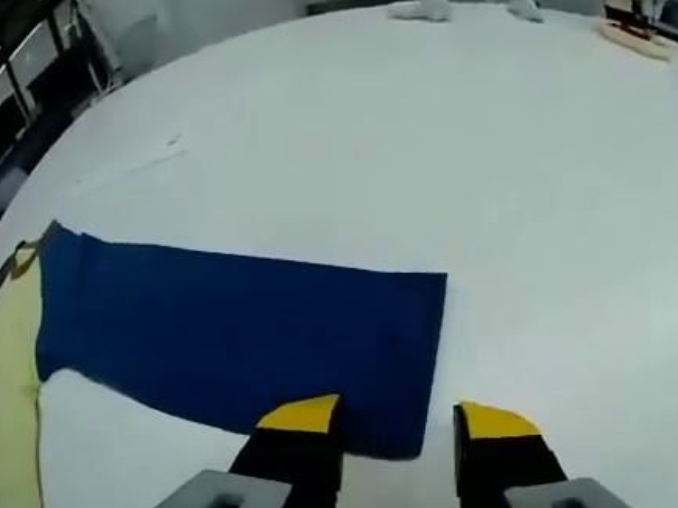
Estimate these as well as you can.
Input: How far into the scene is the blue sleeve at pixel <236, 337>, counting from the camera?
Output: Somewhere near 15.8cm.
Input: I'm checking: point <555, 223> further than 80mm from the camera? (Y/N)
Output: Y
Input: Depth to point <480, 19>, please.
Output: Point <480, 19> sits about 48.5cm away.
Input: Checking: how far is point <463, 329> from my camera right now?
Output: 13.9cm from the camera.
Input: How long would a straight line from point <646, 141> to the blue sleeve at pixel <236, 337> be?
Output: It's about 37.0cm.
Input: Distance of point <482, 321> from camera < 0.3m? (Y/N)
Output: Y
